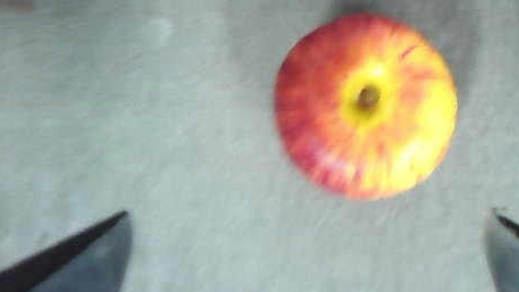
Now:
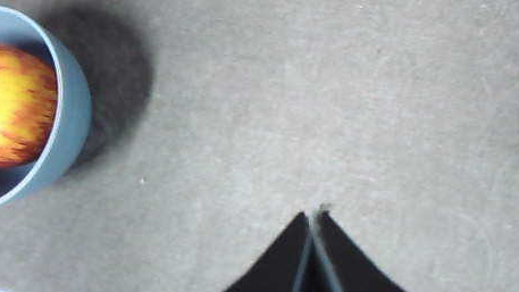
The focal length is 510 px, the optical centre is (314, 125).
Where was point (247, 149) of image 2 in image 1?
out of view
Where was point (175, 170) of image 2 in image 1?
out of view
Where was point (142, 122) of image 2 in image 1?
out of view
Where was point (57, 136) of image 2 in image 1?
out of view
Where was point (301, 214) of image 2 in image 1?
on the gripper
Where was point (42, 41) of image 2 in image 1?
out of view
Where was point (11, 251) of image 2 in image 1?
out of view
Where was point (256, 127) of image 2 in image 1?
out of view
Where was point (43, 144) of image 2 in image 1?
out of view
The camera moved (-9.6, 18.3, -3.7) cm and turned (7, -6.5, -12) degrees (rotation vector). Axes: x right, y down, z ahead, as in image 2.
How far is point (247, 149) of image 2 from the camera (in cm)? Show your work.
Same point in image 1: out of view, so can't triangulate
Depth by eye ≈ 31.0 cm
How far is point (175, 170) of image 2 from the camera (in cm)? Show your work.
Same point in image 1: out of view, so can't triangulate
Depth by eye ≈ 32.0 cm
